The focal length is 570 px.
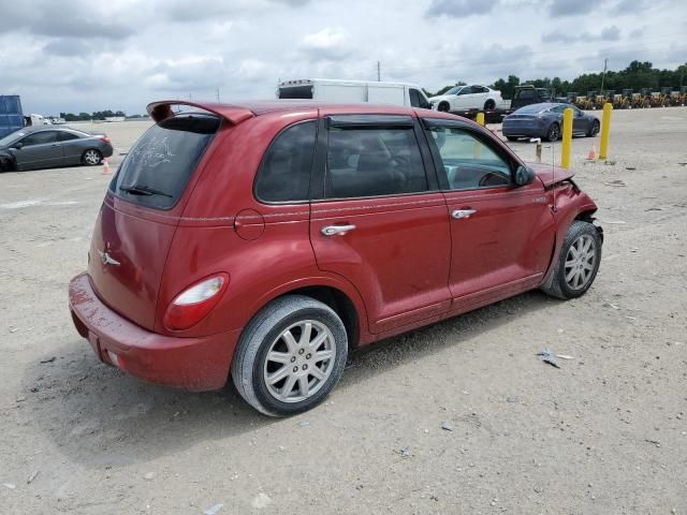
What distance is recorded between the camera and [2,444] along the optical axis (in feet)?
10.4

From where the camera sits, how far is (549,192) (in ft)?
15.1

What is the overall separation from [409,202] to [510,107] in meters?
28.1

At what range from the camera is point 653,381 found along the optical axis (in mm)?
3650

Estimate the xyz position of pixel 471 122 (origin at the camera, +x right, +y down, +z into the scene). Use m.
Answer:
(0.94, -0.99, 4.23)

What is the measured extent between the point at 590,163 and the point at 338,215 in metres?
12.4

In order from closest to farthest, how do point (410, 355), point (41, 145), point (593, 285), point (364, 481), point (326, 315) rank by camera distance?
1. point (364, 481)
2. point (326, 315)
3. point (410, 355)
4. point (593, 285)
5. point (41, 145)

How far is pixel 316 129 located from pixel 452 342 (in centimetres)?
194

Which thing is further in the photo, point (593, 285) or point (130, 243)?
point (593, 285)

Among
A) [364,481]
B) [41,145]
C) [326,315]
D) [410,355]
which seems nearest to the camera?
[364,481]

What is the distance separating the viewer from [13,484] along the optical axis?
2834 mm

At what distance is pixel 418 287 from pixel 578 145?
18085 millimetres

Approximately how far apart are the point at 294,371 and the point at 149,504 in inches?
39.5

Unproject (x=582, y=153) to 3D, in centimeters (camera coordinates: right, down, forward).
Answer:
(691, -300, 1661)

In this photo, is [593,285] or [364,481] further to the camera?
[593,285]

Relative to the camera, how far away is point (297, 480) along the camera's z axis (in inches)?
111

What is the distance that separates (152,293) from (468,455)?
183 cm

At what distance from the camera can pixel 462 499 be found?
2652mm

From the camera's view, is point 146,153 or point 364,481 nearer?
point 364,481

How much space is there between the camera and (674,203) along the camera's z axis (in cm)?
906

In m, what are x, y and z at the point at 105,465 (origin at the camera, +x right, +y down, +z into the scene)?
(-1.23, 1.07, 2.96)

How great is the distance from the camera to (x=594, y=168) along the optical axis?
1316 cm

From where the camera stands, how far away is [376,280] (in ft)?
11.6
